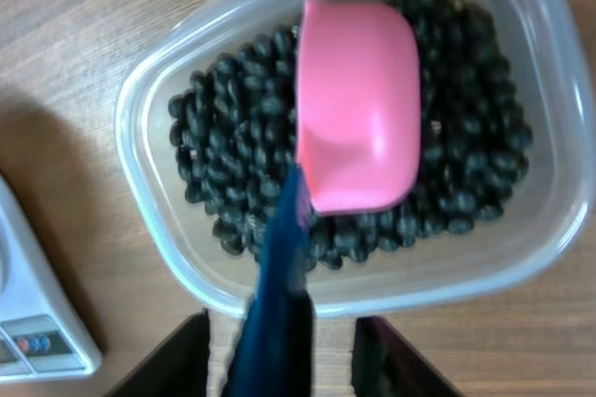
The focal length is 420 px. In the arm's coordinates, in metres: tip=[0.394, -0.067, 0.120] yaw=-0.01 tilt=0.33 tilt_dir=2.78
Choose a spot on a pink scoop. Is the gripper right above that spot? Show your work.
Pink scoop: pixel (360, 85)
Spot straight below the gripper: (347, 217)
Gap right in the picture ≈ 0.005 m
Gap up in the picture ≈ 0.051 m
Picture right, in the arm's axes = (cos(yaw), sin(yaw)) = (cos(-0.01), sin(-0.01)) = (1.000, -0.010)
Picture up, in the arm's axes = (-sin(yaw), cos(yaw)) = (0.010, 1.000)
Move = gap right × picture right + gap up × picture up = 0.005 × (1.000, -0.010) + 0.051 × (0.010, 1.000) = (0.006, 0.051) m
Target = tip + move = (0.394, -0.067) + (0.006, 0.051) = (0.400, -0.016) m
Length of the move = √(0.006² + 0.051²) = 0.051 m
Lined up (within 0.02 m)? 0.051 ≥ 0.02, so no
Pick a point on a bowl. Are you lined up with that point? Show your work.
Bowl: pixel (454, 268)
Spot straight below the gripper: (347, 217)
Gap right in the picture ≈ 0.040 m
Gap up in the picture ≈ -0.010 m
Picture right, in the arm's axes = (cos(yaw), sin(yaw)) = (cos(-0.01), sin(-0.01)) = (1.000, -0.010)
Picture up, in the arm's axes = (-sin(yaw), cos(yaw)) = (0.010, 1.000)
Move = gap right × picture right + gap up × picture up = 0.040 × (1.000, -0.010) + (-0.010) × (0.010, 1.000) = (0.040, -0.010) m
Target = tip + move = (0.394, -0.067) + (0.040, -0.010) = (0.434, -0.077) m
Length of the move = √(0.040² + (-0.010)²) = 0.041 m
Lined up (within 0.02 m)? 0.041 ≥ 0.02, so no
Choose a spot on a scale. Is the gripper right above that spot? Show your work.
Scale: pixel (17, 332)
Spot straight below the gripper: (347, 217)
Gap right in the picture ≈ -0.267 m
Gap up in the picture ≈ -0.157 m
Picture right, in the arm's axes = (cos(yaw), sin(yaw)) = (cos(-0.01), sin(-0.01)) = (1.000, -0.010)
Picture up, in the arm's axes = (-sin(yaw), cos(yaw)) = (0.010, 1.000)
Move = gap right × picture right + gap up × picture up = -0.267 × (1.000, -0.010) + (-0.157) × (0.010, 1.000) = (-0.269, -0.154) m
Target = tip + move = (0.394, -0.067) + (-0.269, -0.154) = (0.125, -0.221) m
Length of the move = √((-0.269)² + (-0.154)²) = 0.310 m
Lined up (within 0.02 m)? 0.310 ≥ 0.02, so no
